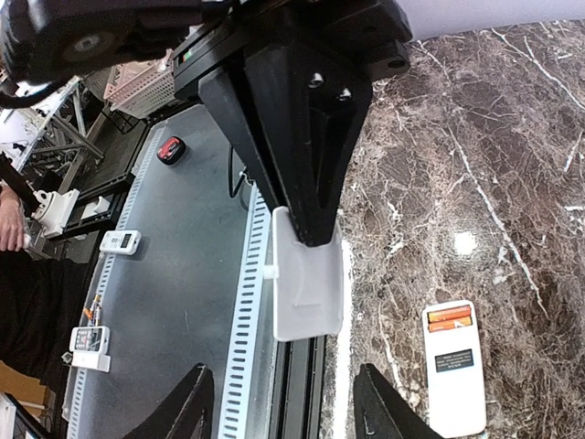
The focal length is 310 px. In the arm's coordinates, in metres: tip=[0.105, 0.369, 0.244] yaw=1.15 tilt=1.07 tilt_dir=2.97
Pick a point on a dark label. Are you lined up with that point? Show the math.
Dark label: pixel (458, 360)
Going straight down, the gripper lands at: (383, 387)
Error right in the picture ~ 0.076 m
Error up in the picture ~ 0.013 m
Picture right, in the arm's axes = (cos(yaw), sin(yaw)) = (cos(1.15), sin(1.15)) = (0.408, 0.913)
Picture up, in the arm's axes = (-sin(yaw), cos(yaw)) = (-0.913, 0.408)
Move = error right * picture right + error up * picture up = 0.076 * (0.408, 0.913) + 0.013 * (-0.913, 0.408) = (0.019, 0.075) m
Goal = tip + move = (0.105, 0.369) + (0.019, 0.075) = (0.124, 0.444) m
Distance to move = sqrt(0.019**2 + 0.075**2) = 0.077 m
Lined up (within 0.02 m)? 0.077 >= 0.02, so no
